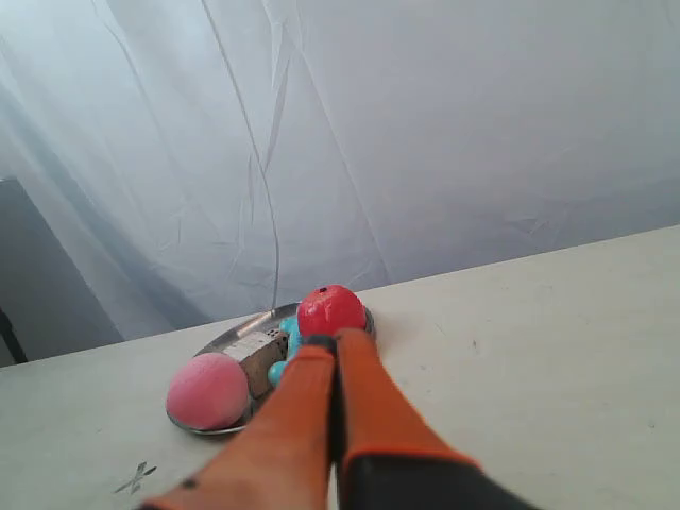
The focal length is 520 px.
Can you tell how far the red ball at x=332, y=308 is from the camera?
about 58.7 centimeters
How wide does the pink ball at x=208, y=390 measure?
about 7.8 centimeters
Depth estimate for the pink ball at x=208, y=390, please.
about 52.5 centimeters
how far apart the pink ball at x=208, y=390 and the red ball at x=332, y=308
about 15.5 centimeters
